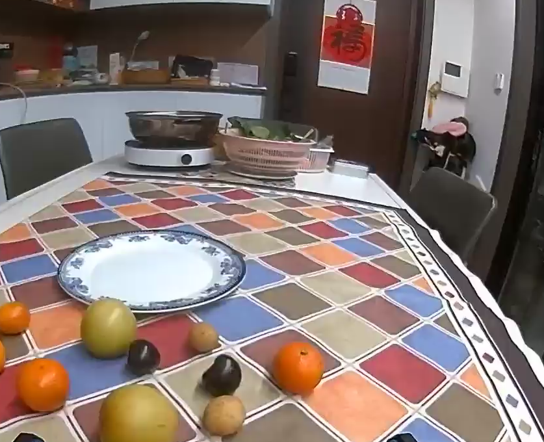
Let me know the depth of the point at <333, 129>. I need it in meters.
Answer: around 2.58 m
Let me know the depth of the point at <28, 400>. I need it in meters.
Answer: around 0.22 m
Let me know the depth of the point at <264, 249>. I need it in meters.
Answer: around 0.57 m
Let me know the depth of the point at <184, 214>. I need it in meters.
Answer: around 0.67 m
